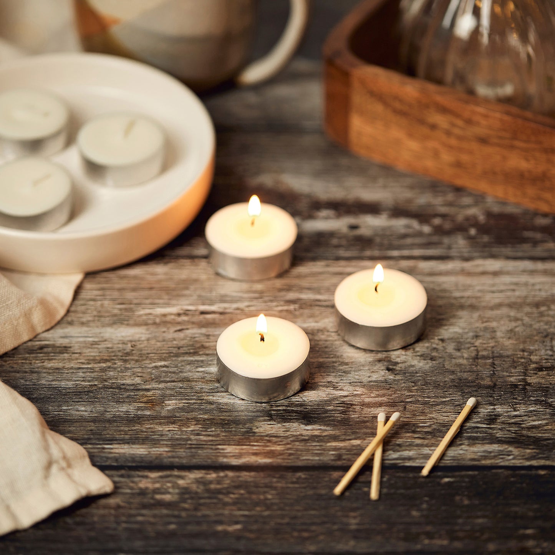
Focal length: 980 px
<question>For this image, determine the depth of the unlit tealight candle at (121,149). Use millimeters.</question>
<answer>456</answer>
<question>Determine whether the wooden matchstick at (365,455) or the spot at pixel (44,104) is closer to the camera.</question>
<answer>wooden matchstick at (365,455)</answer>
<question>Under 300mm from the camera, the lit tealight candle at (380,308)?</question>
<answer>nope</answer>
